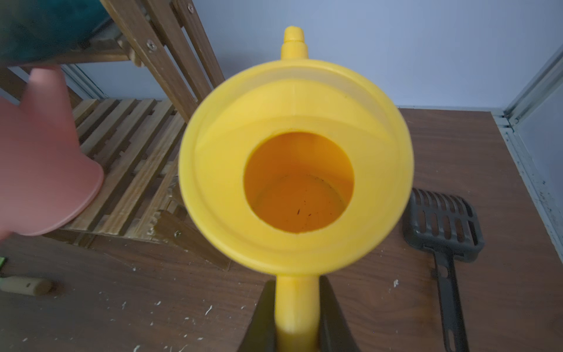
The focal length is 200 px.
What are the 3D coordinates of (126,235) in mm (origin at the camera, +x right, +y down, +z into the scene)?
(-176, 58, 209)

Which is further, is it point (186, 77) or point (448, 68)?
point (448, 68)

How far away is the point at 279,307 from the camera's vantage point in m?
0.061

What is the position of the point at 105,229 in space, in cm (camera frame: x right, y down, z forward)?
(-19.7, 5.2, 20.8)

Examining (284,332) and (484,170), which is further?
(484,170)

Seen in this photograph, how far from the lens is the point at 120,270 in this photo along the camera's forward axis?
34.4cm

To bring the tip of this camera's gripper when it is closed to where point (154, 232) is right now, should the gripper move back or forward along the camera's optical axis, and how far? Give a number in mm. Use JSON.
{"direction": "forward", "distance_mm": 88}

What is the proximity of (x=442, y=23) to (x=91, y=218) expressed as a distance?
0.588 m

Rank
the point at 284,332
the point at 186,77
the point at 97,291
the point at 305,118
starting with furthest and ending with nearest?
the point at 97,291
the point at 186,77
the point at 305,118
the point at 284,332

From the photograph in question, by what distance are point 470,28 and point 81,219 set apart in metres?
0.638

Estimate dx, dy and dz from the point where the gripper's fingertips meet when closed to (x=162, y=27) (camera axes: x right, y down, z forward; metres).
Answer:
(-0.116, -0.176, 0.080)

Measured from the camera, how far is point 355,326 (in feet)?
0.858

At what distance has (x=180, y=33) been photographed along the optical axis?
0.196 meters

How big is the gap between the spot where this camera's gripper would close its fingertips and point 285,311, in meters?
0.038

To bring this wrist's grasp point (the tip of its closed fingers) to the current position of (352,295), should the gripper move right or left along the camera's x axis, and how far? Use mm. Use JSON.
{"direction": "right", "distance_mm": 86}

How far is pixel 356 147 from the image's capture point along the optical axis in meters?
0.077

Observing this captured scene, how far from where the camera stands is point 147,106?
1.047ft

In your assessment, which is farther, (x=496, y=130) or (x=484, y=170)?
(x=496, y=130)

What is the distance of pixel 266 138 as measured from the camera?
0.259 feet

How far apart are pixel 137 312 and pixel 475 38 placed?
722mm

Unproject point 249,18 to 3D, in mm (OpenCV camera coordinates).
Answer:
(-82, -294, 389)

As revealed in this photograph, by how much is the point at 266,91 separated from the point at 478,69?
1.723ft

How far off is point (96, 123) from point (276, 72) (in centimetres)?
38.6

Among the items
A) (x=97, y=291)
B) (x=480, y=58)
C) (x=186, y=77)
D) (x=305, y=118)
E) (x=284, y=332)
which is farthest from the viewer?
(x=480, y=58)

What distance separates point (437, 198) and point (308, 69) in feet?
1.052

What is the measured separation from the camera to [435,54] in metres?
0.389

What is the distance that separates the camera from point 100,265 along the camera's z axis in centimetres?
35.3
